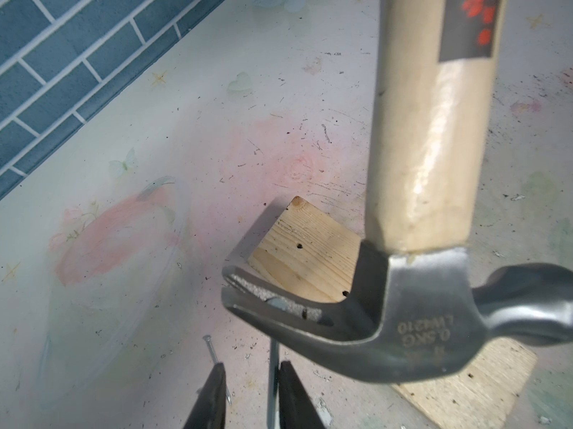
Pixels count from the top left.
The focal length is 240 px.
Would the gripper still be short of the pale wooden block at <466, 399> after advancing 5 centimetres in the direction it points? No
Horizontal alignment with the handle at <437, 36> requires moving which way, left or right? Right
Before grasping the pale wooden block at <466, 399>, what lateral and vertical alignment move is needed (centimeters)? A rough figure will do. Right: 15 centimetres / down: 8 centimetres
